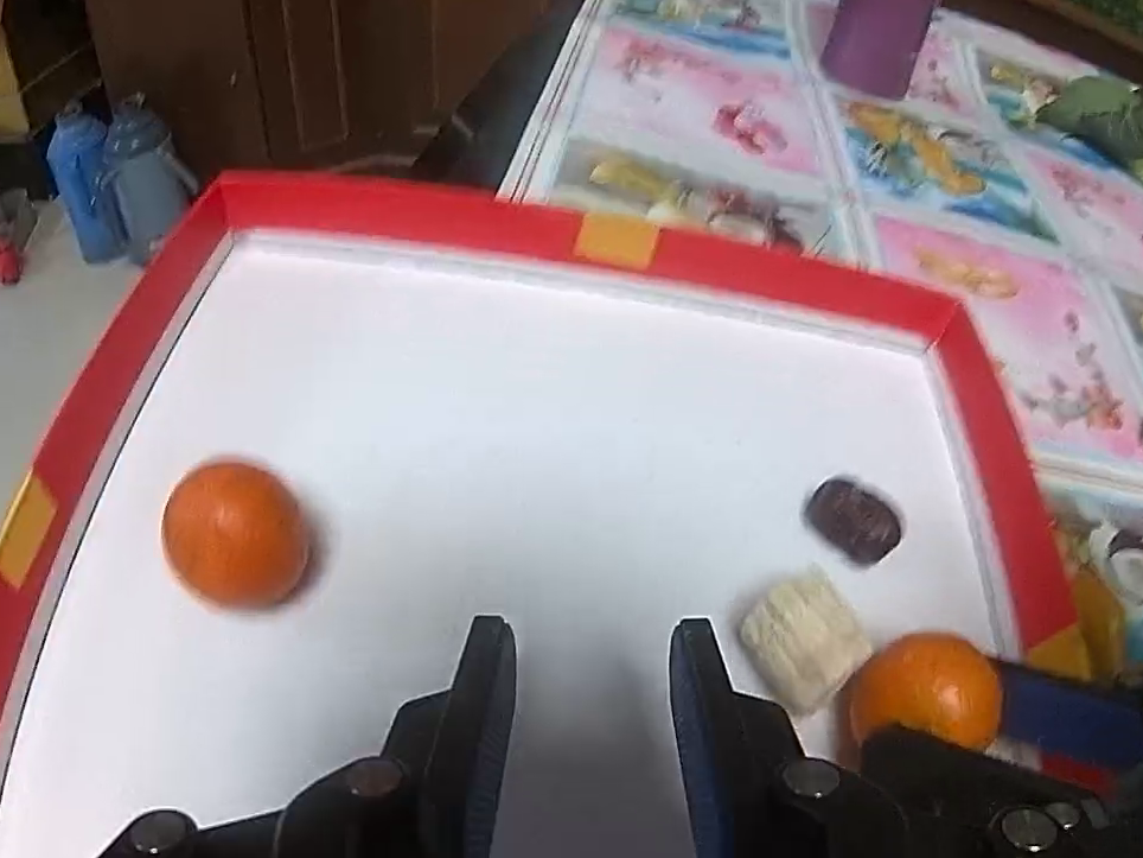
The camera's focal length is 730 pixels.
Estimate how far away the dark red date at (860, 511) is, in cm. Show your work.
Actual size ≈ 1.9 cm
Endpoints: (831, 548), (878, 490)
Apparent size = √((878 − 831)² + (548 − 490)²) = 75 px
Depth = focal length × actual size ÷ apparent size = 730 × 1.9 ÷ 75 = 18.5 cm
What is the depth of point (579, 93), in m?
0.330
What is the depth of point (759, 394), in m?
0.218
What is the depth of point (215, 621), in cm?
14.8
